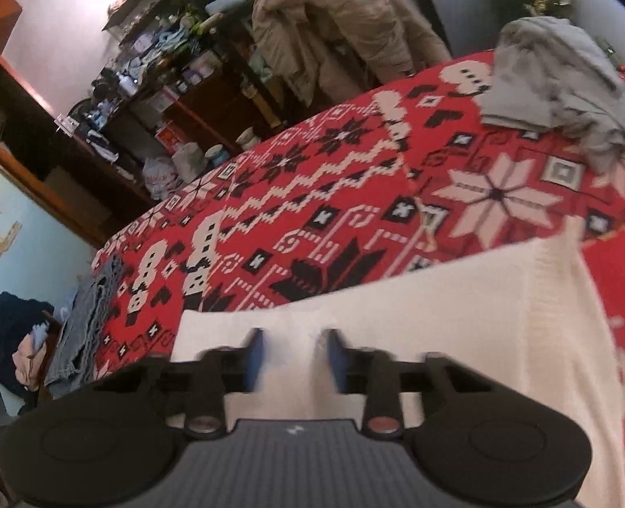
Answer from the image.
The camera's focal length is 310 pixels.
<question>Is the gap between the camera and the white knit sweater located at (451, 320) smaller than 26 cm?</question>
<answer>Yes</answer>
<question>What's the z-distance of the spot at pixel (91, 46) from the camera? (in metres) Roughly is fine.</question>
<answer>1.34 m</answer>
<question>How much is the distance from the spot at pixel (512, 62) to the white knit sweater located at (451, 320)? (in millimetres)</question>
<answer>289 mm</answer>
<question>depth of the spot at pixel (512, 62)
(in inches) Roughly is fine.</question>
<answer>9 in</answer>
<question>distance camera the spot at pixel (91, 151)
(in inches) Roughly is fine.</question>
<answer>61 in</answer>
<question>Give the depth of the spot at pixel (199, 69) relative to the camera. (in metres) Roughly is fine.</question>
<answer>1.44 m</answer>
